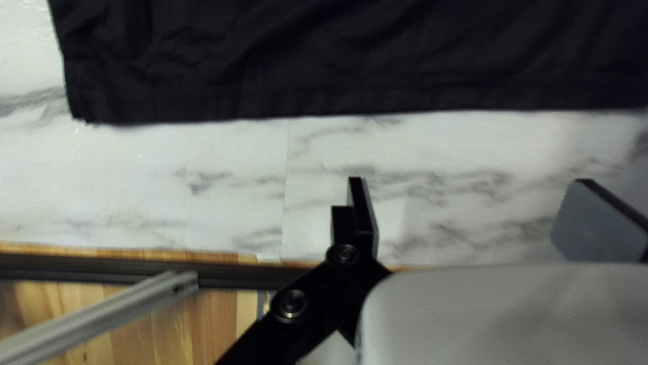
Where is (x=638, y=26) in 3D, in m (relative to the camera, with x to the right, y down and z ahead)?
(0.249, -0.121, 0.272)

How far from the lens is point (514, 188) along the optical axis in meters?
0.33

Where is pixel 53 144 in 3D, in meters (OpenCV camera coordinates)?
(-0.216, -0.033, 0.295)

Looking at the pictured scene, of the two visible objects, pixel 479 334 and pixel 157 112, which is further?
pixel 157 112

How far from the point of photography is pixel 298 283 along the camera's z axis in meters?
0.10

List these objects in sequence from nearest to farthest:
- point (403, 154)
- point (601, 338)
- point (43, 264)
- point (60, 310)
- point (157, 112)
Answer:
point (601, 338)
point (157, 112)
point (403, 154)
point (43, 264)
point (60, 310)

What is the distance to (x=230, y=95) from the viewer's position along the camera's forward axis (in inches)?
11.07

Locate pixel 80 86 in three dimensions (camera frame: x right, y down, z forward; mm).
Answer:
(-177, -75, 271)

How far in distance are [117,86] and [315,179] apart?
0.17 metres

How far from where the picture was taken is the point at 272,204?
1.072 ft

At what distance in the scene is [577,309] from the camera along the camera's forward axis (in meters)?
0.07

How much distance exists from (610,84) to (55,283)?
523mm

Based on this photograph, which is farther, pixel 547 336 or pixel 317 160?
pixel 317 160

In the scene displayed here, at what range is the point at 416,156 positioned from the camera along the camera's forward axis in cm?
31.4

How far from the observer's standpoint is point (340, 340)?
1.056 feet

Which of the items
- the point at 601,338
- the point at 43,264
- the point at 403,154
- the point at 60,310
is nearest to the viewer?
the point at 601,338

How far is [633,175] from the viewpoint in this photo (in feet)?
1.08

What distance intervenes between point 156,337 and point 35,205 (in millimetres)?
186

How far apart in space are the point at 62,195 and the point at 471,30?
1.206ft

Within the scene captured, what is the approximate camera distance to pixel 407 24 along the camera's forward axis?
268mm

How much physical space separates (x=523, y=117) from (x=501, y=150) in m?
0.03

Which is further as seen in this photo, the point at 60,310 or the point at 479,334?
the point at 60,310

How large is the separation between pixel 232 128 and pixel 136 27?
0.10m
